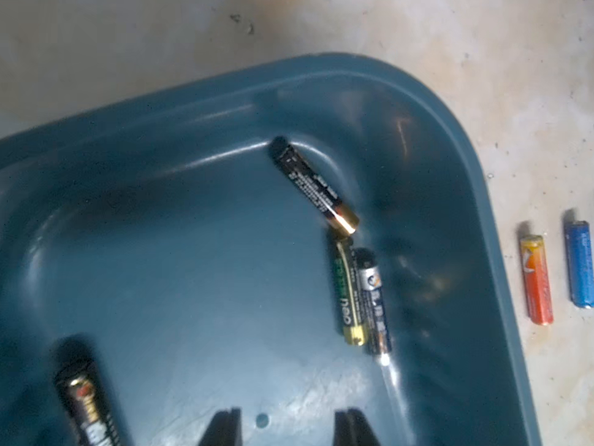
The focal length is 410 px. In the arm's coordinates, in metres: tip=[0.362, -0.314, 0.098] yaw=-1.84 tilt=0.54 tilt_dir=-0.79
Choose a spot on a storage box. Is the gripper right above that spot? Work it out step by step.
Storage box: pixel (438, 132)
Spot straight below the gripper: (245, 328)
Gap right in the picture ≈ 0.042 m
Gap up in the picture ≈ 0.067 m
Picture right, in the arm's axes = (cos(yaw), sin(yaw)) = (cos(-1.84), sin(-1.84)) = (-0.266, -0.964)
Picture up, in the arm's axes = (-sin(yaw), cos(yaw)) = (0.964, -0.266)
Move = gap right · picture right + gap up · picture up = 0.042 · (-0.266, -0.964) + 0.067 · (0.964, -0.266) = (0.053, -0.058) m
Goal = tip + move = (0.362, -0.314) + (0.053, -0.058) = (0.415, -0.372) m
Distance to move = √(0.053² + (-0.058)²) = 0.079 m
Lined up (within 0.02 m)? 0.079 ≥ 0.02, so no
